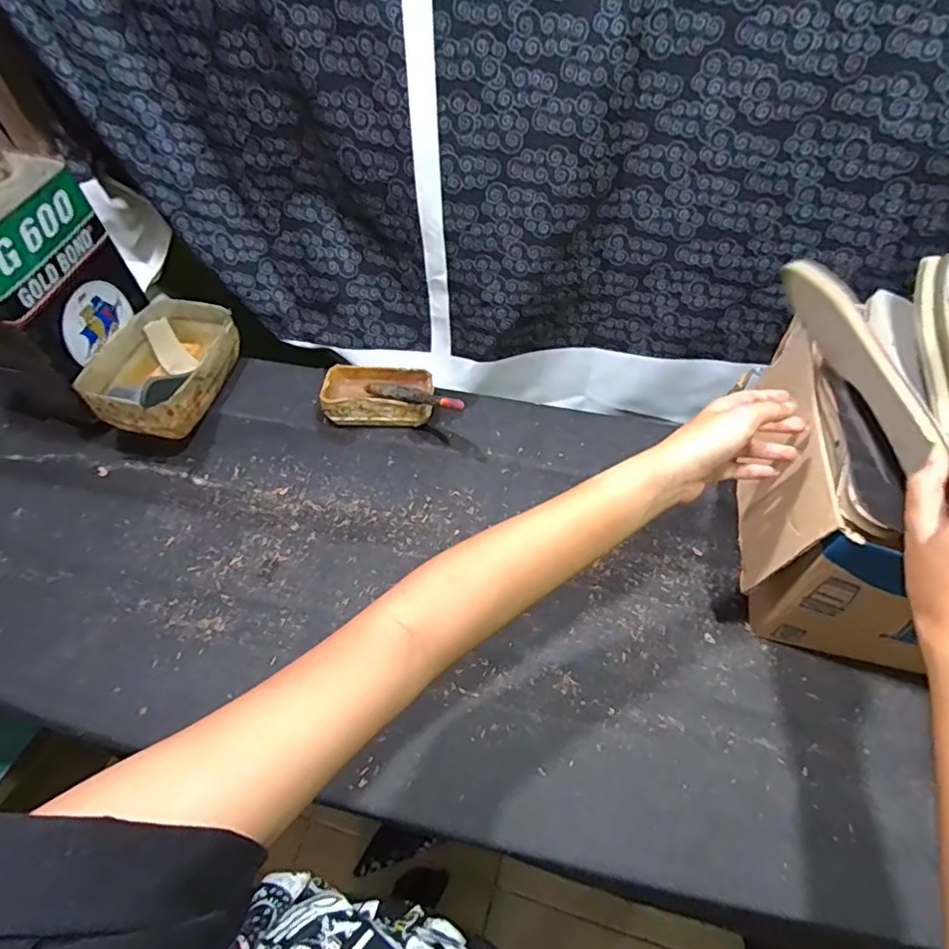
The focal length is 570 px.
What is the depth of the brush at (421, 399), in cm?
64.3
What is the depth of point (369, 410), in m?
0.672
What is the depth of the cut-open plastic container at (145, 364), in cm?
70.8
